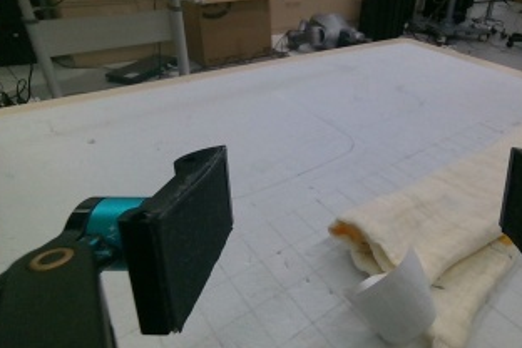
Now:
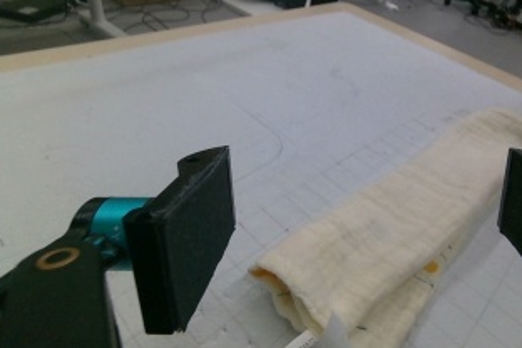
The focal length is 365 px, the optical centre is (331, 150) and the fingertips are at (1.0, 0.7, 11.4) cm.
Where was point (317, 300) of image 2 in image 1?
[394, 248]
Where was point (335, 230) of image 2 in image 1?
[408, 200]
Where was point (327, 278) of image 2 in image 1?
[402, 239]
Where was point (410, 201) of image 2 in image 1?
[481, 181]
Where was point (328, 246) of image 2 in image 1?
[403, 212]
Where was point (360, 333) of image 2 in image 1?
[438, 292]
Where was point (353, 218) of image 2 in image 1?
[426, 192]
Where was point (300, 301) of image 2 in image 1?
[378, 248]
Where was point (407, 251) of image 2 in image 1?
[482, 220]
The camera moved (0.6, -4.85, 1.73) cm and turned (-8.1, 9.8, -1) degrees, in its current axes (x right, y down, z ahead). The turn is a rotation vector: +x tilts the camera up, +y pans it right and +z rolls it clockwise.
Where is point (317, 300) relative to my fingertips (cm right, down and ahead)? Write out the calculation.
Match in image 1: (394, 248)
Lens distortion: small
With the camera's turn undone = (394, 248) rotated by (8.1, -9.8, 1) degrees = (329, 194)
Parallax in y = 194 - 300 = -106 px
Pixels from centre = 194 - 150 = 44 px
Depth = (focal length * move down - pixels from centre * move ahead) / parallax = (365 * (-4.85) - 44 * 1.73) / (-106) = (-1770.25 - 76.12) / (-106) = -1846.37 / (-106) = 17.4 cm
Right of the camera = (x - centre x) * depth / focal length = (317 - 331) * 17.4 / 365 = -0.7 cm
Down from the camera = (y - centre y) * depth / focal length = (300 - 150) * 17.4 / 365 = 7.2 cm
From the fingertips = (right, down, depth) - fingertips = (-0.7, 7.2, 17.4) - (1.0, 0.7, 11.4) = (-1.7, 6.5, 6.0) cm
Is that point where the fingertips would close? no
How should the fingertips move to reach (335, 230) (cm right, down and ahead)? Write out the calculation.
Match in image 1: (408, 200)
Lens distortion: small
With the camera's turn undone = (408, 200) rotated by (8.1, -9.8, 1) degrees = (344, 148)
Parallax in y = 148 - 230 = -82 px
Pixels from centre = 148 - 150 = -2 px
Depth = (focal length * move down - pixels from centre * move ahead) / parallax = (365 * (-4.85) - (-2) * 1.73) / (-82) = (-1770.25 - (-3.46)) / (-82) = -1766.79 / (-82) = 21.5 cm
Right of the camera = (x - centre x) * depth / focal length = (335 - 331) * 21.5 / 365 = 0.2 cm
Down from the camera = (y - centre y) * depth / focal length = (230 - 150) * 21.5 / 365 = 4.7 cm
From the fingertips = (right, down, depth) - fingertips = (0.2, 4.7, 21.5) - (1.0, 0.7, 11.4) = (-0.8, 4.0, 10.1) cm
Is that point where the fingertips would close? no
